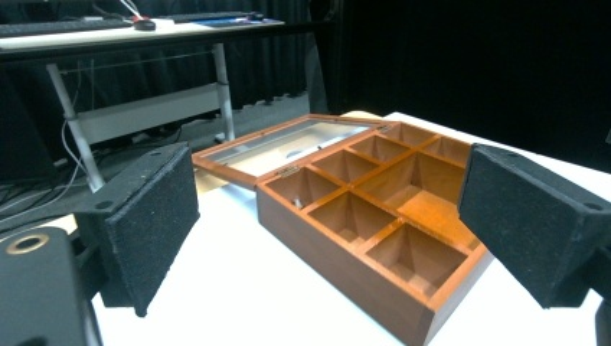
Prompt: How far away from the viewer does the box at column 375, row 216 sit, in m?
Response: 0.292 meters.

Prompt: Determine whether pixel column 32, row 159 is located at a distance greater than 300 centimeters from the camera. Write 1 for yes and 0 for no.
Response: 0

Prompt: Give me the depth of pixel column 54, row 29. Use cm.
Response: 111.6 centimeters.

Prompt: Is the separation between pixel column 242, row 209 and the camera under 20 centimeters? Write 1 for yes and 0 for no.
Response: 0

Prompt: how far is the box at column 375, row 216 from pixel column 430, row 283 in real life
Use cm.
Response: 7.3 centimeters.

